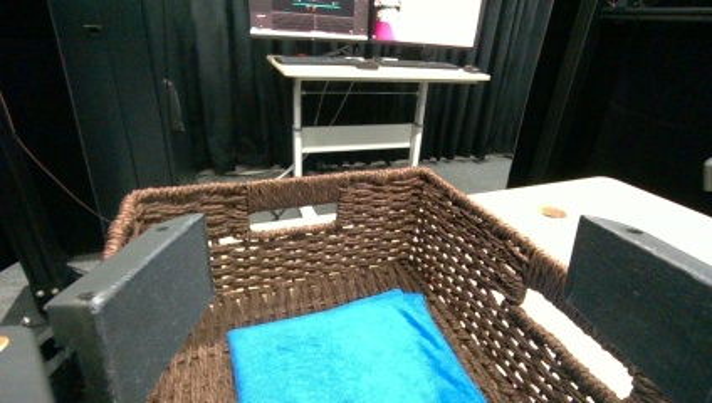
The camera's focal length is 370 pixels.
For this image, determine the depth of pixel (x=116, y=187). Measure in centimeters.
Pixel (x=116, y=187) sits about 135.9 centimeters away.
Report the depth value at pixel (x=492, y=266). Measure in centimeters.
Pixel (x=492, y=266) sits about 27.9 centimeters away.
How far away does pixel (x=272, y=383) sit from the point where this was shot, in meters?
Roughly 0.251 meters from the viewpoint.
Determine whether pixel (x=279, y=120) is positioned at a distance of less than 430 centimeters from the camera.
yes
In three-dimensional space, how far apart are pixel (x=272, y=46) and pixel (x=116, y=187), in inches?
I get 45.5 inches.
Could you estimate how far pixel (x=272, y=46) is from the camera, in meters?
2.047 meters from the camera.
